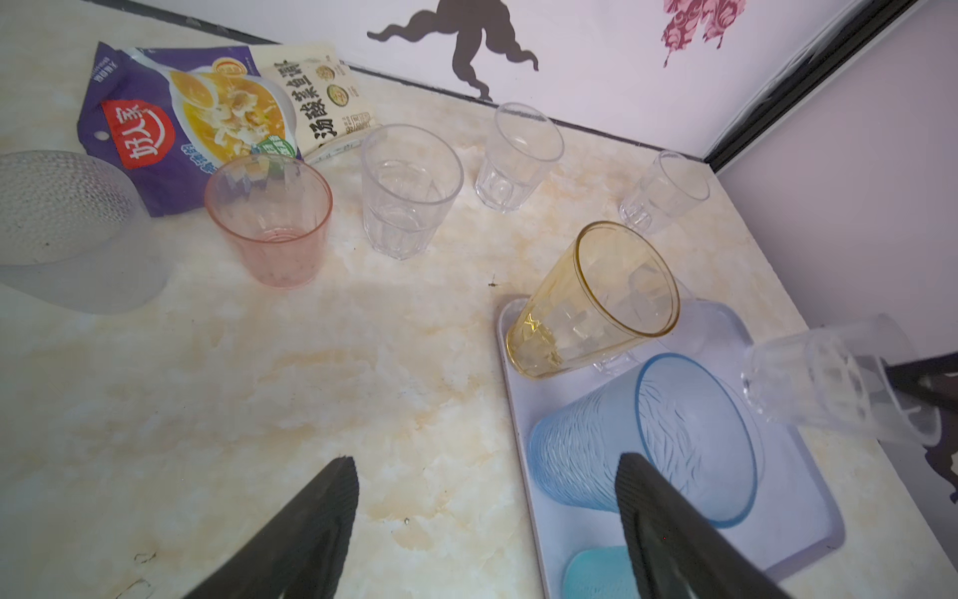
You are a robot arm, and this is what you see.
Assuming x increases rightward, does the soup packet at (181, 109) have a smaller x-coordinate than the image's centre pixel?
Yes
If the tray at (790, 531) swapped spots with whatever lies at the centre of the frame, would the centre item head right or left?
Right
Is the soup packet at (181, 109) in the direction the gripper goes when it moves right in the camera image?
No
